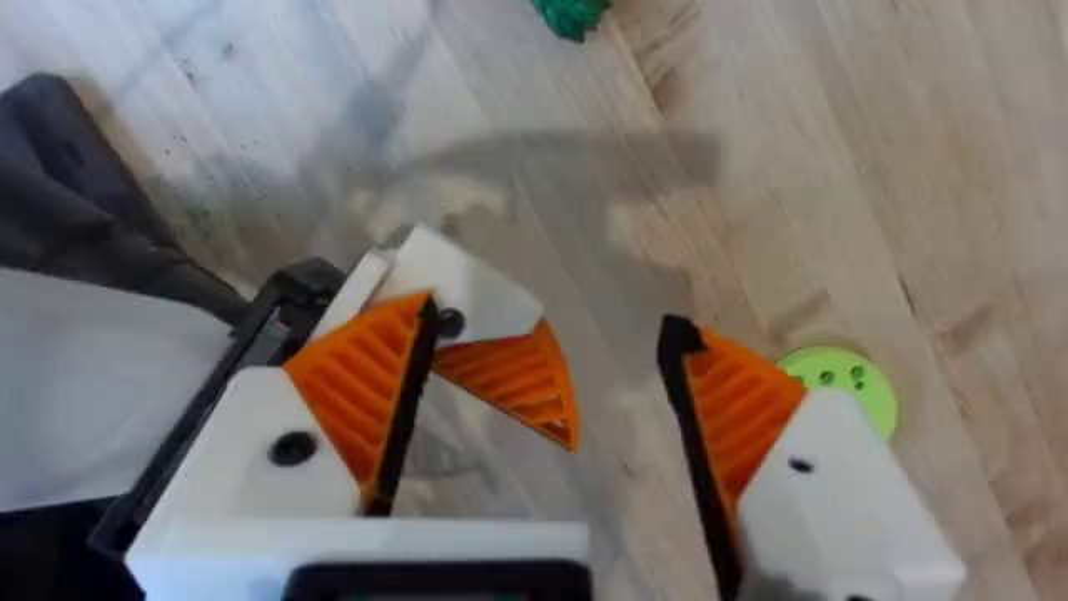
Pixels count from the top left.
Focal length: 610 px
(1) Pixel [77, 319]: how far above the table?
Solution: About 21.4 cm.
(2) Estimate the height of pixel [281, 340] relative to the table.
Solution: About 18.6 cm.
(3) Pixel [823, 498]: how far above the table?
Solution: About 29.3 cm.
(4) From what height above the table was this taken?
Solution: About 36.7 cm.
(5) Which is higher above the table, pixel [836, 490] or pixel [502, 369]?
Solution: Pixel [836, 490].
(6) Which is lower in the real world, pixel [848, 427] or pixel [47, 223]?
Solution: Pixel [47, 223].
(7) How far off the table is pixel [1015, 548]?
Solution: About 0.0 cm.
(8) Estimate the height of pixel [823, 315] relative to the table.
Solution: About 0.0 cm.
